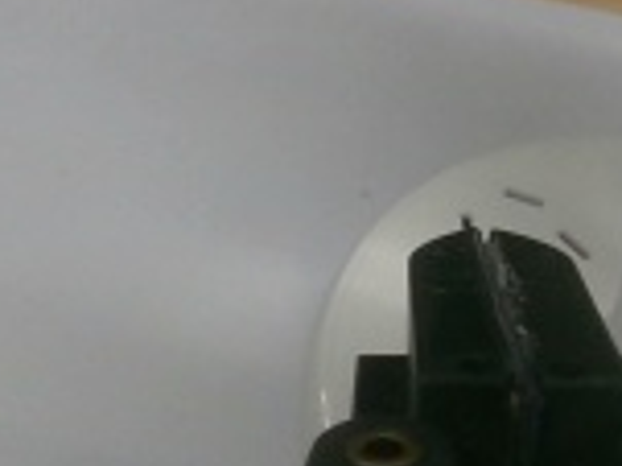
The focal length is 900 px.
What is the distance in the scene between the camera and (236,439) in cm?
17.1

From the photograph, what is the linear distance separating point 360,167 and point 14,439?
0.099 meters

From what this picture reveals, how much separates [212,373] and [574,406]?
117 mm

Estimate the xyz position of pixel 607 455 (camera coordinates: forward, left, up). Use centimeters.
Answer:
(7.2, -2.5, -1.9)

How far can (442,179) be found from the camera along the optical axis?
0.174 metres

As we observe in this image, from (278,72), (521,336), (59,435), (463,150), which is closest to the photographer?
(521,336)

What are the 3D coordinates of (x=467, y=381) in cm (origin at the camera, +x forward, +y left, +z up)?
(7.5, -1.3, -1.3)

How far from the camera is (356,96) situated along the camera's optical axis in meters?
0.238

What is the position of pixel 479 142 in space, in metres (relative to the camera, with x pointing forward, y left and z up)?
(0.224, -0.043, 0.023)

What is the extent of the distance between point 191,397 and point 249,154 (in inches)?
2.77

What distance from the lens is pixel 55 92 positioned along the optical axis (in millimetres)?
244

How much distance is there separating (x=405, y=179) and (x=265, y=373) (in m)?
0.063

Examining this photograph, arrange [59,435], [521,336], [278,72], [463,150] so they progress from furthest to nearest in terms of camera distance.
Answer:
[278,72], [463,150], [59,435], [521,336]

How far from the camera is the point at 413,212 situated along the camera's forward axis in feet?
0.553

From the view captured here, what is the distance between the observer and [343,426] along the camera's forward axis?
2.89 inches

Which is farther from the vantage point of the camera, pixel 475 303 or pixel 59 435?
pixel 59 435

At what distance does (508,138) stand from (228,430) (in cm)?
10.4

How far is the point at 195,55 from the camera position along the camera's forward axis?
0.253 m

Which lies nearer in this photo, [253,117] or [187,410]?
[187,410]

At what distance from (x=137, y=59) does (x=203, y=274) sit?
0.264 ft

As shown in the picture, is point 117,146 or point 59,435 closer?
point 59,435

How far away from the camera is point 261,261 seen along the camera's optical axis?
20.1 centimetres

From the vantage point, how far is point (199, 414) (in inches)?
6.90
